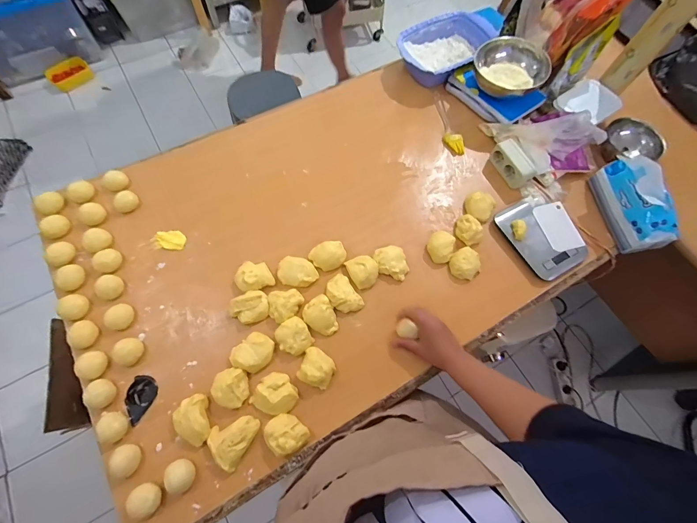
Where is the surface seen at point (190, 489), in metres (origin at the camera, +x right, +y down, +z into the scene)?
(-0.253, 0.365, 0.520)

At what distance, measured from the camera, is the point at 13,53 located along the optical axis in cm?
168.2

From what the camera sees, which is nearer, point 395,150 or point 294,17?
point 395,150

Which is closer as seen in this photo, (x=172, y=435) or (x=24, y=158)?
(x=172, y=435)

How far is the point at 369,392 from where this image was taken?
0.584 meters

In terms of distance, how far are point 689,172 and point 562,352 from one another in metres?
0.742

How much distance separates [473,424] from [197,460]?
0.455 m

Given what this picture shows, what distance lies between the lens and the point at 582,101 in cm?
78.4

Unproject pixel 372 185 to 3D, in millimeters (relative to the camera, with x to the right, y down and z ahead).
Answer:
(58, -183, 785)

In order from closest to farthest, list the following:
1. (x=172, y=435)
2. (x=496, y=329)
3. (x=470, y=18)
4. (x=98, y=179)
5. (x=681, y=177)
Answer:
(x=172, y=435), (x=496, y=329), (x=98, y=179), (x=470, y=18), (x=681, y=177)

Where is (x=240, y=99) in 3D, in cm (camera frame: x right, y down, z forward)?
(-40.9, -61.3, 123.0)

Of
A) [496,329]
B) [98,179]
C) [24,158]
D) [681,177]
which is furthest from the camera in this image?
[24,158]

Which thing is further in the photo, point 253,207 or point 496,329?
point 253,207

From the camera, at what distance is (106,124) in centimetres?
171.1

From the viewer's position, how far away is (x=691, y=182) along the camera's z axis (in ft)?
3.323

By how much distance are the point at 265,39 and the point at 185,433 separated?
1820 mm

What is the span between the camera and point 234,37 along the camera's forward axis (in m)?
2.028

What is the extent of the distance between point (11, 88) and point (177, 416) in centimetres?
227.3

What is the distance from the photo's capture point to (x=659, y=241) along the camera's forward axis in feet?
2.142

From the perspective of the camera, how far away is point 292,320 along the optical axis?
1.955ft

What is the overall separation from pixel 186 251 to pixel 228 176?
197 millimetres

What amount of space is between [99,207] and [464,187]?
2.628 ft

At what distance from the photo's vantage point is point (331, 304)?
2.055ft
